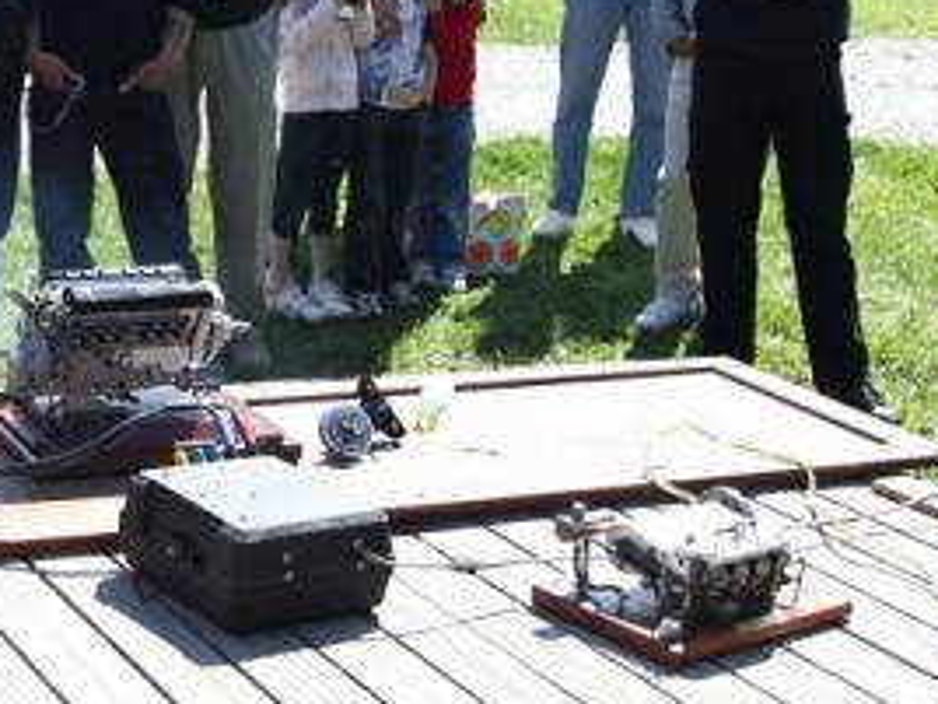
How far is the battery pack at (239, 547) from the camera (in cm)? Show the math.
Endpoints: (127, 562), (391, 526)
True span ~ 37.1 cm
Span in the image = sqrt((391 - 127)**2 + (562 - 526)**2) = 266 px
Focal length ~ 2060 px
Depth = focal length * true span / span in the image = 2060 * 37.1 / 266 = 287.3 cm
